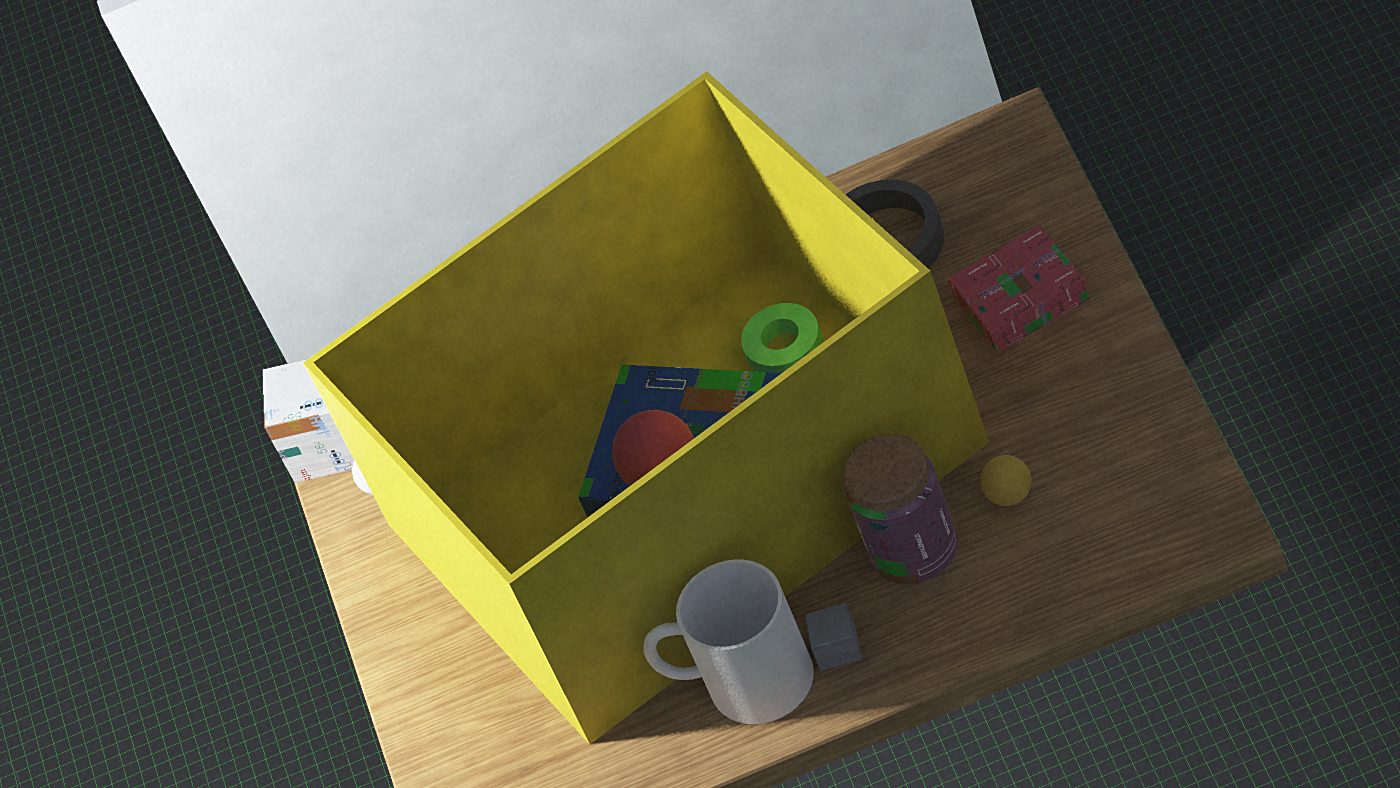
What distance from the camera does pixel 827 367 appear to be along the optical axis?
3319 mm

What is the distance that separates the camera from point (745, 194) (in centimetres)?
361.3

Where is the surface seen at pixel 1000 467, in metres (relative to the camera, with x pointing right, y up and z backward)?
(0.234, -0.057, -3.423)

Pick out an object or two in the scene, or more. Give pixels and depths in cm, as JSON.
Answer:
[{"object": "cube", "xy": [833, 637], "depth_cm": 337.3}, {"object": "mug", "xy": [739, 642], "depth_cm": 343.0}]

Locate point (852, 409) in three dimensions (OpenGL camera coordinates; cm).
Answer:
(11.7, -1.2, -336.5)

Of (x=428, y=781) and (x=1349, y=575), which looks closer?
(x=428, y=781)

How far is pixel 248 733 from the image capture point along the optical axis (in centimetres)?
467.6

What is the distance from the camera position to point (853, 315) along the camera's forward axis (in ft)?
11.73

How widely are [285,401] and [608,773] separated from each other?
44.6 cm

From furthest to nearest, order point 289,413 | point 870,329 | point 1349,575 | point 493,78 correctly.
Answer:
point 1349,575 > point 493,78 > point 289,413 > point 870,329

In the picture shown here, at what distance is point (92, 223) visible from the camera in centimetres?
519.7

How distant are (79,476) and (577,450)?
1.49 m

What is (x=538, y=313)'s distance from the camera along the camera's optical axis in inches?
139.69

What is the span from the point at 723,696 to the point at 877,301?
1.147 ft

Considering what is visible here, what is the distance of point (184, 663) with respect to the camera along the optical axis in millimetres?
4756

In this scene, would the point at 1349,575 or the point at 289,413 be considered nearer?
the point at 289,413

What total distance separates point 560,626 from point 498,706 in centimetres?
17.3

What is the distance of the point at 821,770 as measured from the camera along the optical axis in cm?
446.0
